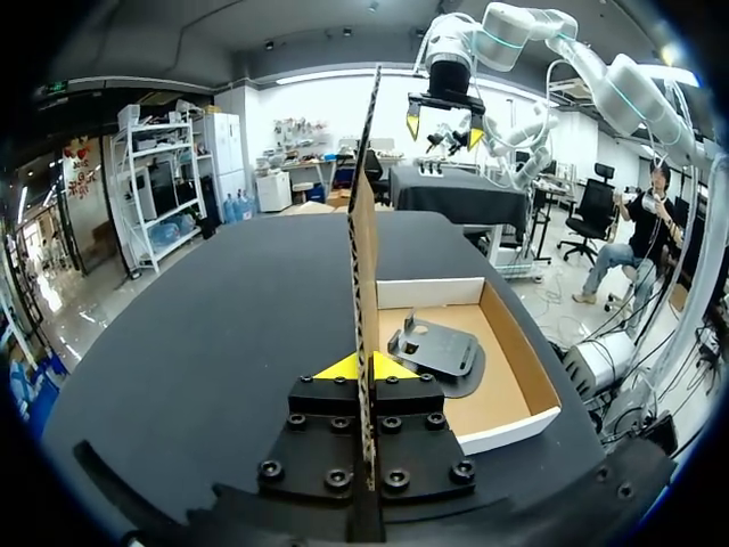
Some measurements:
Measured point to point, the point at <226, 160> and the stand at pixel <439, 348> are 438.0 cm apart.
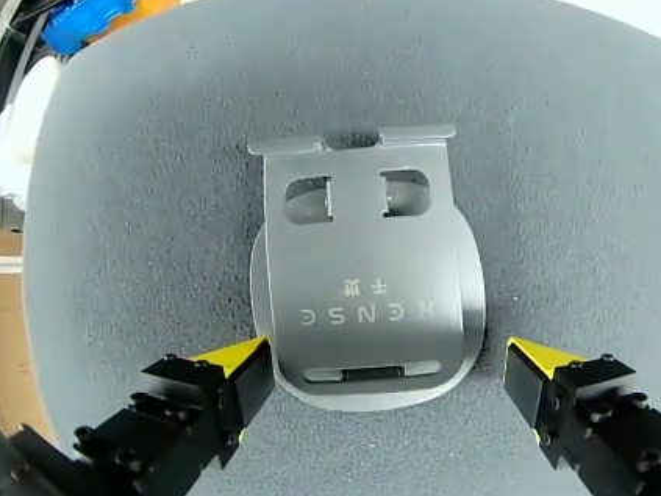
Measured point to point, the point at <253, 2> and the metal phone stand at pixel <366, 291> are 13.9 cm apart.
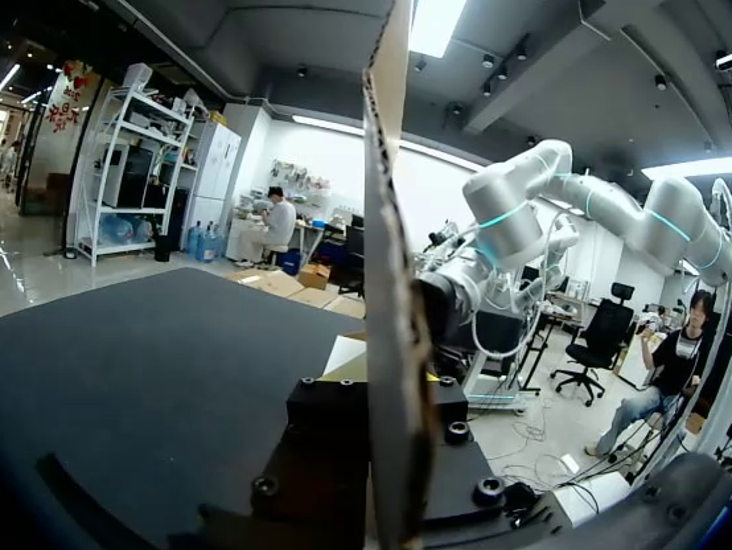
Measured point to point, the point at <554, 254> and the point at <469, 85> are 308.9 cm apart.
